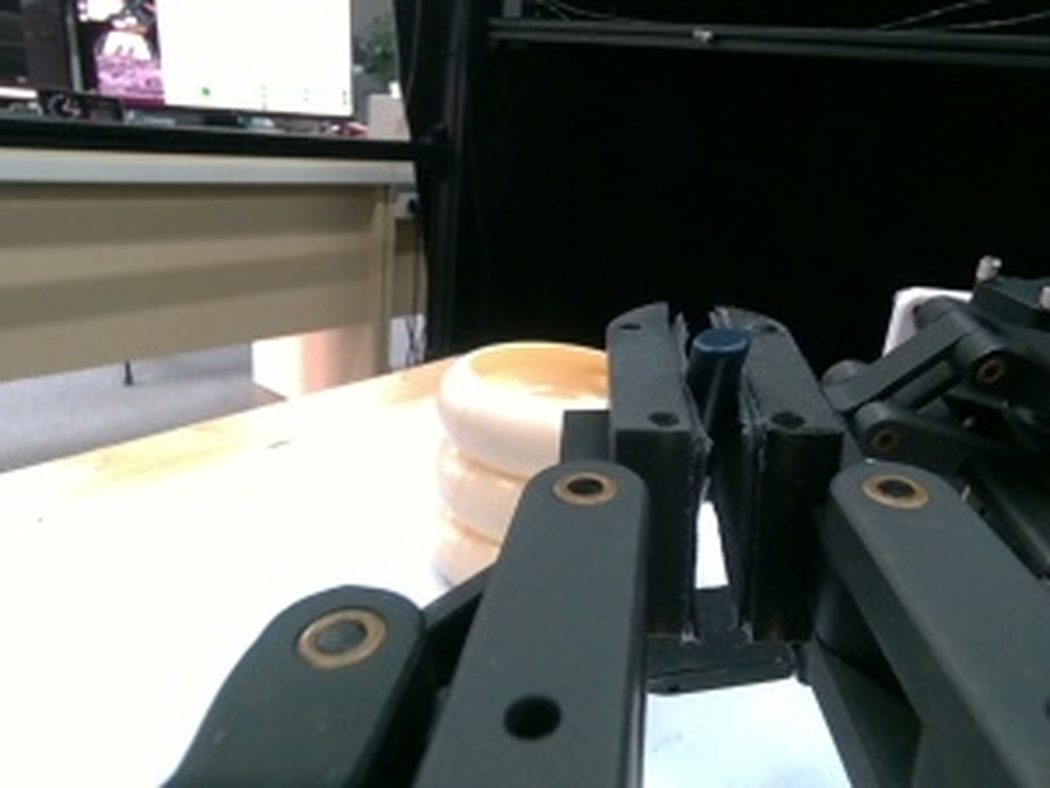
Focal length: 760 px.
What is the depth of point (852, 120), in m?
1.080
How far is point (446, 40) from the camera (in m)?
1.423
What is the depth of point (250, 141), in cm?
130.0
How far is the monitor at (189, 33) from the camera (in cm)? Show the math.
Physical span ≈ 65.2 cm
Opposite edges: (78, 33), (348, 33)
Apparent span = 348 - 78 = 270 px
Distance from the camera = focal length * physical span / apparent span = 760 * 65.2 / 270 = 183.5 cm
